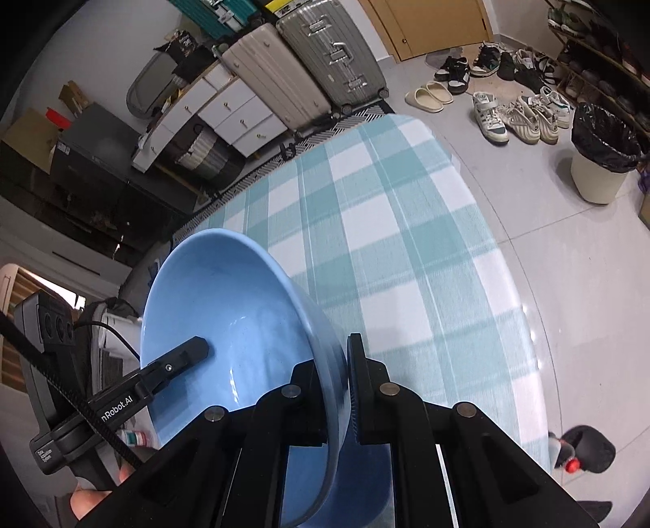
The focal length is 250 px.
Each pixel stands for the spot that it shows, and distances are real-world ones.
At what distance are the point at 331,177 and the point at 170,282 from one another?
0.357m

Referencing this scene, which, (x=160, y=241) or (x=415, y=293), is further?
(x=160, y=241)

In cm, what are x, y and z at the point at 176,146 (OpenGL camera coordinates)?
(-128.9, 109.4, -150.5)

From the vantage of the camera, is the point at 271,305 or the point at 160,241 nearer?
the point at 271,305

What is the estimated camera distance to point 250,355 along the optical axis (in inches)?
7.38

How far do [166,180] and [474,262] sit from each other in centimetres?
207.5

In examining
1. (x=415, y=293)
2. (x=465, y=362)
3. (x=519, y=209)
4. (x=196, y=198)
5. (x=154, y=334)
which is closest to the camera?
(x=154, y=334)

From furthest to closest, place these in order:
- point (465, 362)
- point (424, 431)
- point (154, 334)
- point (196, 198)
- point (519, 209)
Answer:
point (196, 198)
point (519, 209)
point (465, 362)
point (154, 334)
point (424, 431)

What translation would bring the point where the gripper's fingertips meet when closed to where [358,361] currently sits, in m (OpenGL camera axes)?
(0.008, 0.005, 0.035)

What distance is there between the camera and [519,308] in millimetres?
223

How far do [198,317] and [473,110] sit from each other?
1.335 metres

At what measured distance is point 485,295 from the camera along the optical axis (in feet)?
0.814

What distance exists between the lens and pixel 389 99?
44.72 inches

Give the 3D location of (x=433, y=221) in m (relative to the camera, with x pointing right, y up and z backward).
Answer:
(0.132, 0.080, -0.309)

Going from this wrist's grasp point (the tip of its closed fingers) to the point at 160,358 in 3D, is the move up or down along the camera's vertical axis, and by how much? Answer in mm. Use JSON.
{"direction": "down", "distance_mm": 20}

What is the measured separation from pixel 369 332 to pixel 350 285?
0.233ft

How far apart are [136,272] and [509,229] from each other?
10.343 feet

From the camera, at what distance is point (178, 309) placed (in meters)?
0.164

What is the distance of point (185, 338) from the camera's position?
0.170 metres

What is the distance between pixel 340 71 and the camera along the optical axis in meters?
0.977

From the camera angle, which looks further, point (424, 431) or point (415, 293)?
point (415, 293)

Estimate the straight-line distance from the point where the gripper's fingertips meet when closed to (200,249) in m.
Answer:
0.107

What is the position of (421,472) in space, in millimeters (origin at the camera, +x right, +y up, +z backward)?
(20, -45, -43)

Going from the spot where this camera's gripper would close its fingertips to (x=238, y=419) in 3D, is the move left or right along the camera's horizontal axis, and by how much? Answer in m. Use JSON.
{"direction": "left", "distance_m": 0.032}

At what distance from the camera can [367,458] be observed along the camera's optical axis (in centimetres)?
24.4

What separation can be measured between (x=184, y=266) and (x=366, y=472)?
0.296 meters

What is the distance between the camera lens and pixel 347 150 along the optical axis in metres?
0.438
